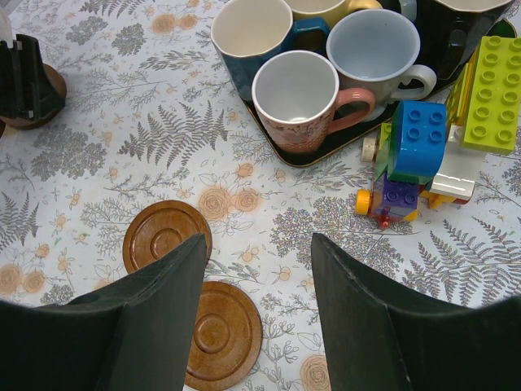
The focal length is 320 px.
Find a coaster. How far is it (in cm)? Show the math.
Pixel: (167, 223)
Endpoints: (124, 240), (208, 225)
Size in the image = √((208 - 124)² + (240 - 225)²) = 85 px
Physical size ≈ 10.6 cm
Distance from the camera = focal length × physical size / size in the image = 320 × 10.6 / 85 = 39.9 cm
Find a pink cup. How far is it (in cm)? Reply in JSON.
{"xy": [297, 94], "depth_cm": 33.3}
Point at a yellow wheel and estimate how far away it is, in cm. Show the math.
Pixel: (362, 204)
Endpoints: (362, 190), (362, 214)
Size in the image = 214 - 190 = 24 px
Physical size ≈ 2.6 cm
Distance from the camera = focal length × physical size / size in the image = 320 × 2.6 / 24 = 34.7 cm
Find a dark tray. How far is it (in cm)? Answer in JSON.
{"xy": [335, 142], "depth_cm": 36.1}
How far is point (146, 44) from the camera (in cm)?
49.0
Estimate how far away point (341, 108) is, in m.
0.34
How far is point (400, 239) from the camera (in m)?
0.34
